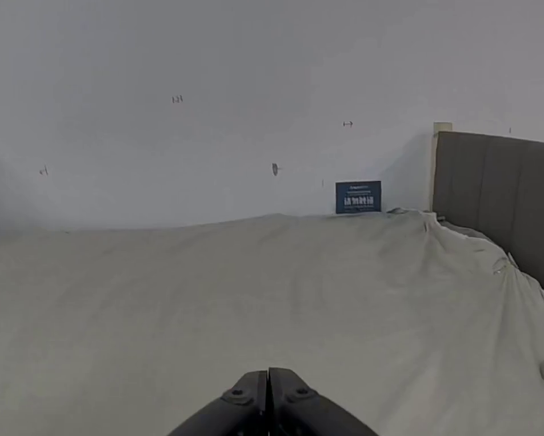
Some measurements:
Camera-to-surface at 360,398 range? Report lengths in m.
Approximately 0.363 m.

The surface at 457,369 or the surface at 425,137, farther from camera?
The surface at 425,137.

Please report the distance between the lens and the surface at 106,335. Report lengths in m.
Roughly 0.506 m.

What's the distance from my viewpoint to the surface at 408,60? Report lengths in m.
Roughly 1.054 m.

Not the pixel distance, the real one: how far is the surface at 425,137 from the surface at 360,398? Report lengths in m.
Around 1.050 m.

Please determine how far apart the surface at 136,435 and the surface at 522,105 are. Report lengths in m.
Around 1.648 m, point to point.

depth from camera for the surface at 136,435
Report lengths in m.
0.316 m or so.

